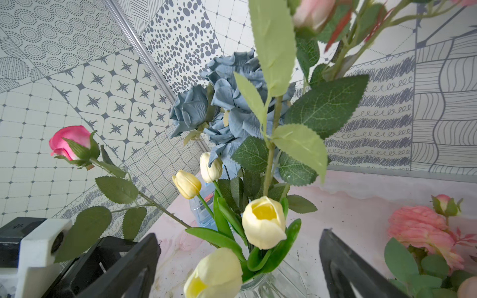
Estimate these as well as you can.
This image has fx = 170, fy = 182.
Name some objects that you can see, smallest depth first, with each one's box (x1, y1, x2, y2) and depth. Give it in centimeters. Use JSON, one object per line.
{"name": "pale yellow tulip", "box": [242, 196, 287, 250], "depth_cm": 11.2}
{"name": "pale yellow tulip", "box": [184, 248, 242, 298], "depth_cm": 11.3}
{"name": "blue artificial flower", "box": [170, 85, 208, 138], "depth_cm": 22.6}
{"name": "pale yellow tulip", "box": [200, 152, 222, 183], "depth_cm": 24.9}
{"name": "pale yellow tulip", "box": [172, 170, 201, 199], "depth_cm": 25.1}
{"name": "pink rose", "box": [49, 126, 91, 161], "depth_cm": 25.2}
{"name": "pink peony flower", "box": [388, 206, 464, 270], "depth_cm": 25.5}
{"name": "pink rose", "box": [388, 206, 448, 230], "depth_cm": 27.6}

